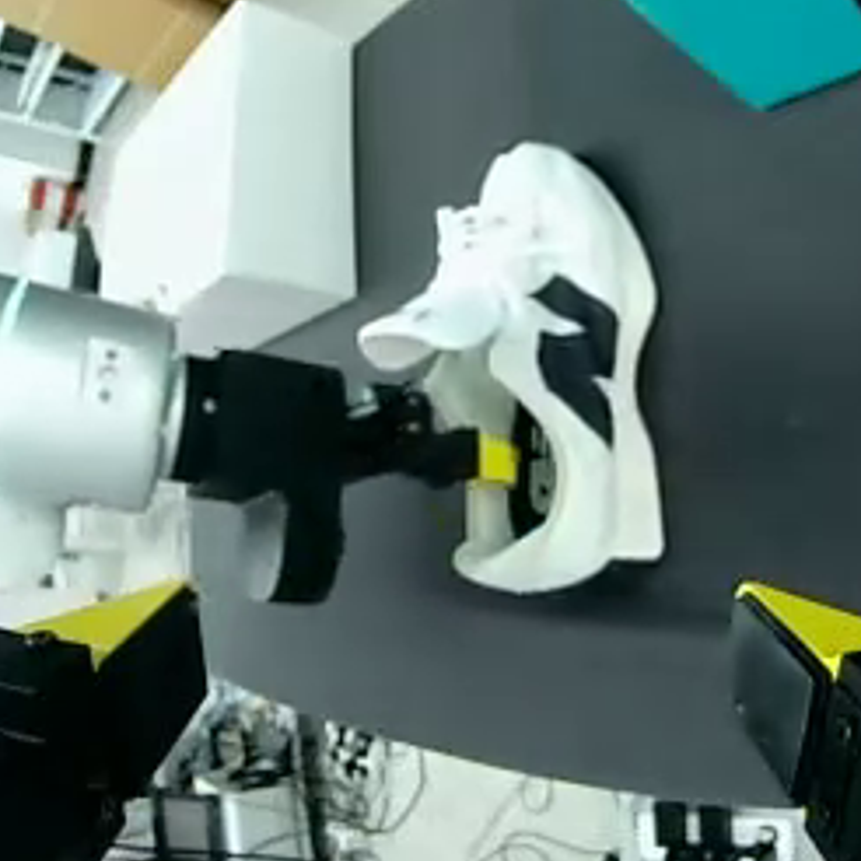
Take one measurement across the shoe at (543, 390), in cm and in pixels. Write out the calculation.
Actual size ≈ 23.0 cm
Edge pixels: (464, 212), (617, 557)
Size in pixels = sqrt((617 - 464)^2 + (557 - 212)^2) = 377 px
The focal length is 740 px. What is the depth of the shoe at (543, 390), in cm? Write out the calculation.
Depth = focal length * actual size / size in pixels = 740 * 23.0 / 377 = 45.1 cm
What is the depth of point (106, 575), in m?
3.44
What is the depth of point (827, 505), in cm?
35.6
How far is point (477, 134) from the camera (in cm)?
60.3
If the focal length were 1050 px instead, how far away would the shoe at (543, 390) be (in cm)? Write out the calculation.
Depth = focal length * actual size / size in pixels = 1050 * 23.0 / 377 = 64.1 cm
